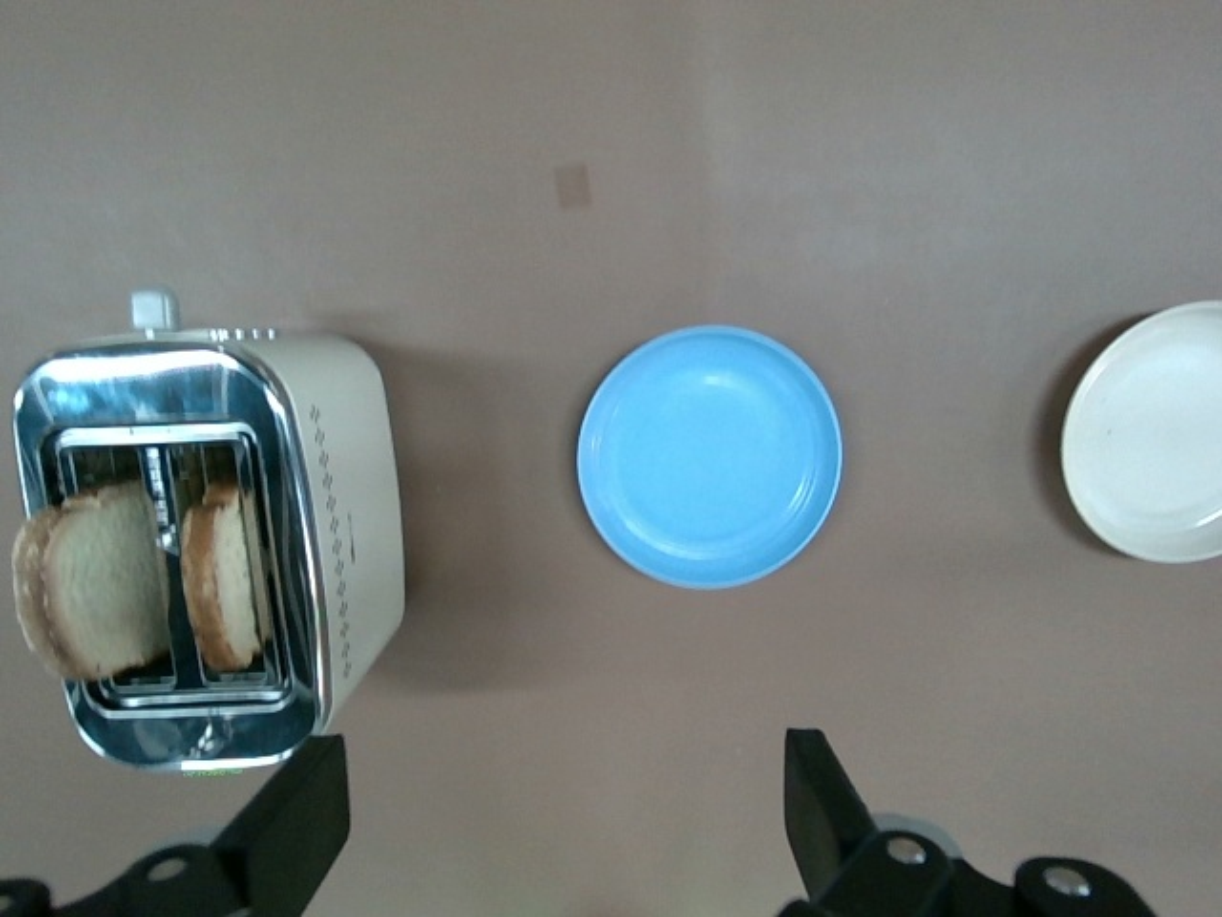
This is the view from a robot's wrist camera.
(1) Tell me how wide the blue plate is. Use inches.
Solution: 7.9 inches
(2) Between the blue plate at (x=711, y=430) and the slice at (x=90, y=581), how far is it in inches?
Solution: 15.8 inches
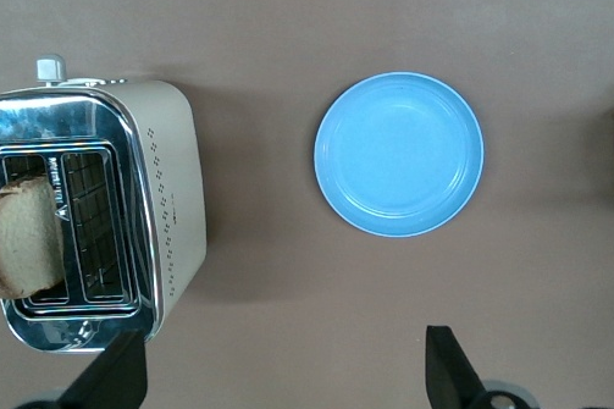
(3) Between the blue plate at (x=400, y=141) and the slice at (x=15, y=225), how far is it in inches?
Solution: 15.8 inches
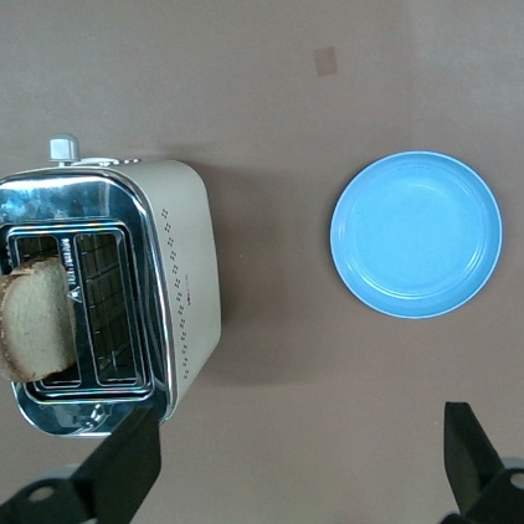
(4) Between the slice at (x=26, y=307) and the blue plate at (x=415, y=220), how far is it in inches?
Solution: 15.7 inches
